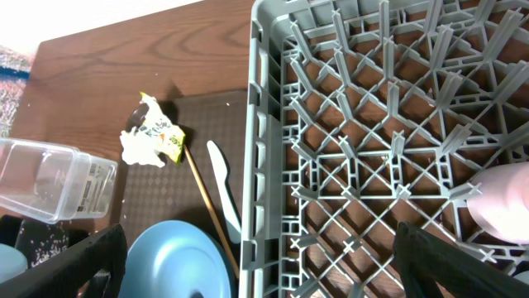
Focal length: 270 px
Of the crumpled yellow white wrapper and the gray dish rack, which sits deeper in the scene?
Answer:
the crumpled yellow white wrapper
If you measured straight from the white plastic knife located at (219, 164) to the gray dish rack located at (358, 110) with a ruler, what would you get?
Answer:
22.6 cm
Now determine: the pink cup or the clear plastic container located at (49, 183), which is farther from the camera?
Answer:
the clear plastic container
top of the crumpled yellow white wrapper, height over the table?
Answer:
2.7 cm
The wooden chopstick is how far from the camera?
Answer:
43.0 cm
